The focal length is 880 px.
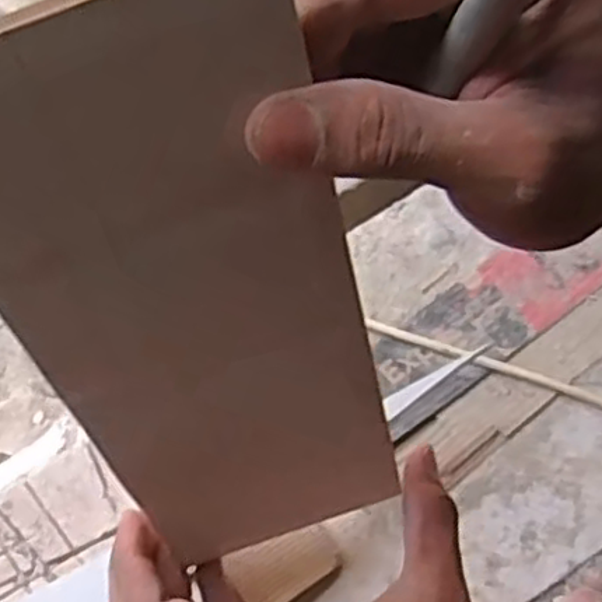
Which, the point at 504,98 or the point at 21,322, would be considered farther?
the point at 21,322

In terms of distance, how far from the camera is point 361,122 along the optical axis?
20.8 cm

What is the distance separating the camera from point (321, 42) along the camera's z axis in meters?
0.21

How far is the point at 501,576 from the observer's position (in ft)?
1.96

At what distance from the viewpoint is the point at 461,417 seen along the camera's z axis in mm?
634

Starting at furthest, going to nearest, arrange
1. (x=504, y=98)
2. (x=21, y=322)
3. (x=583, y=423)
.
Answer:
(x=583, y=423), (x=21, y=322), (x=504, y=98)

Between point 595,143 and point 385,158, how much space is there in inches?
2.08

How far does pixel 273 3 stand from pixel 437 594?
215 millimetres

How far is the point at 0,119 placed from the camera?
193 millimetres

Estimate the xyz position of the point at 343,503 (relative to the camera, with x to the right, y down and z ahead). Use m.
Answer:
(0.017, 0.083, 0.358)

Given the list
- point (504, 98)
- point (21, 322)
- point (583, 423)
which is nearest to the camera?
point (504, 98)

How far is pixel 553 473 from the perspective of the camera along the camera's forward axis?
0.63 meters

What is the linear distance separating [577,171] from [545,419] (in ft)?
1.47

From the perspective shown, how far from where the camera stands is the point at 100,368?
10.35 inches

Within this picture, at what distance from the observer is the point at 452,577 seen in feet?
1.05

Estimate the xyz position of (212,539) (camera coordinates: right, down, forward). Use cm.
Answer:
(-3.7, 9.8, 35.5)

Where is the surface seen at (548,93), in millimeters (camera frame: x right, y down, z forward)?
(59, -50, 220)

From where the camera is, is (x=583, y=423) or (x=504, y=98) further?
(x=583, y=423)

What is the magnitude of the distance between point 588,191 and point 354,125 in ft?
0.22

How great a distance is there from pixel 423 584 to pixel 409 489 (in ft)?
0.13

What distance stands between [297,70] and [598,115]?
74 millimetres

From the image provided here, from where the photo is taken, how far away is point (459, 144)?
20.9cm
